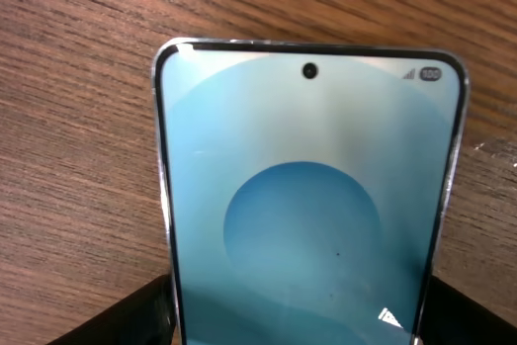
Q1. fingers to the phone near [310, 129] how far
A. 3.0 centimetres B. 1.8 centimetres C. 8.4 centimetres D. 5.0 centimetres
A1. D

